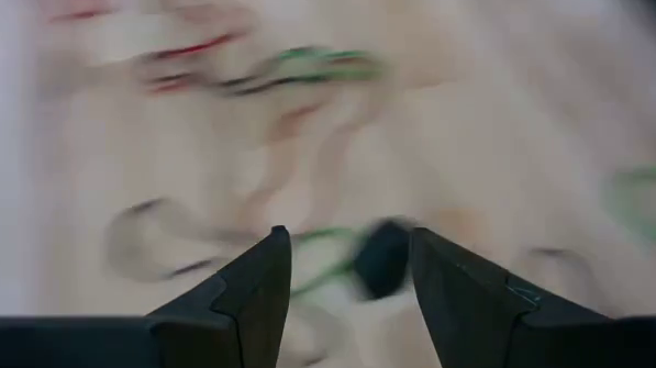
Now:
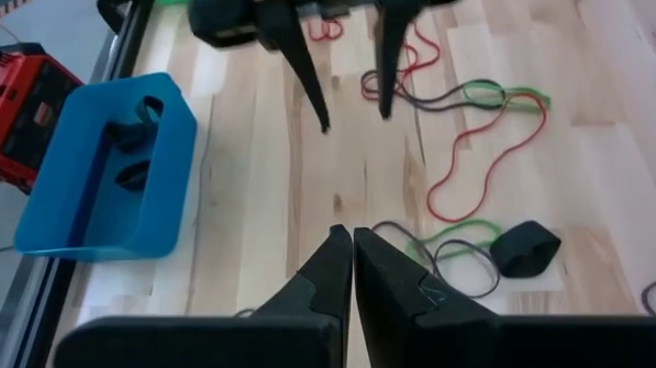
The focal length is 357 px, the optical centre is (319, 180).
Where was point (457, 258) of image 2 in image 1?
[307, 291]
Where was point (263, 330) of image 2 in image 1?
on the gripper
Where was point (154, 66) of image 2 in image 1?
out of view
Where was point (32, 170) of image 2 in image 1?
out of view
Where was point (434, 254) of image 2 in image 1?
hidden
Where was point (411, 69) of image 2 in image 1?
[211, 45]
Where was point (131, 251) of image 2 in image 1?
out of view
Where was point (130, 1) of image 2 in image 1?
out of view
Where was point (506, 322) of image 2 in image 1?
on the gripper
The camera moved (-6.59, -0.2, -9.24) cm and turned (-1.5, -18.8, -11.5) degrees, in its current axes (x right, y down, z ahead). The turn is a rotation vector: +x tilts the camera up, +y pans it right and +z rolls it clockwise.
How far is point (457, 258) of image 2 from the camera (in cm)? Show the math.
Same point in image 1: (307, 291)
Lens distortion: small
Without the rotation = (307, 291) rotated by (1.5, 18.8, 11.5) degrees = (404, 292)
Parallax in x = 404 - 457 = -53 px
Pixels from centre = 404 - 319 = 85 px
Depth = (focal length · move right - pixels from centre · move ahead) / parallax = (357 · (-6.59) - 85 · (-9.24)) / (-53) = (-2352.63 - (-785.4)) / (-53) = -1567.23 / (-53) = 29.6 cm
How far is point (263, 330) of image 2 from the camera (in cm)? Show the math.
Same point in image 1: it moves with the camera, so can't triangulate
Depth ≈ 3.5 cm
